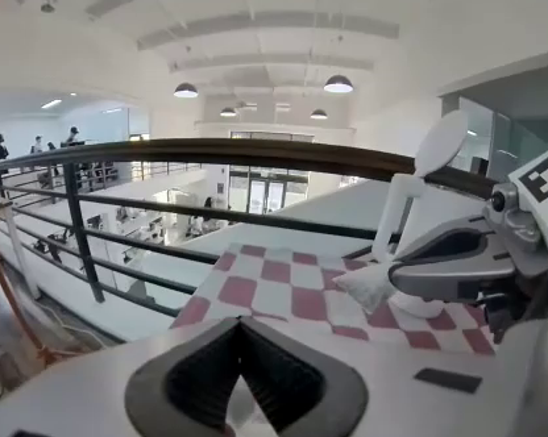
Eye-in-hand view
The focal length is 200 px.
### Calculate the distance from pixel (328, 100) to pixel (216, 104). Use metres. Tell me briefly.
A string stretched from pixel (328, 100) to pixel (216, 104) would measure 3.840 m.

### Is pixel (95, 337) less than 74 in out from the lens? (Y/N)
Y

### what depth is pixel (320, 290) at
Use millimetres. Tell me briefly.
Relative to the camera, pixel (320, 290) sits at a depth of 403 mm.

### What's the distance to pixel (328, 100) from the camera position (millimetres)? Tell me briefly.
The estimated depth of pixel (328, 100) from the camera is 6081 mm.

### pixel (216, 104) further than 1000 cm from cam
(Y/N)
N

